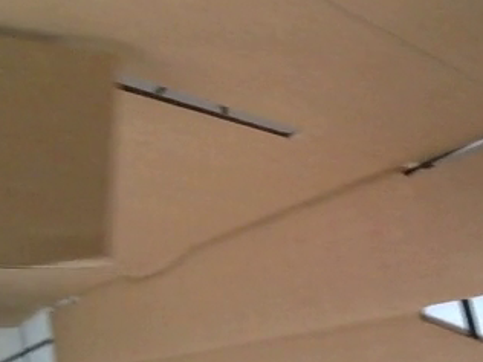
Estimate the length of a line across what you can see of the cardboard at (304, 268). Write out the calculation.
True span ≈ 4.9 cm
Edge pixels: (291, 211), (318, 329)
Apparent span = sqrt((318 - 291)^2 + (329 - 211)^2) = 121 px
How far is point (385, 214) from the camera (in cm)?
21.6
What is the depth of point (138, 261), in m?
0.311
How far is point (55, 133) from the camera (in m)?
0.117
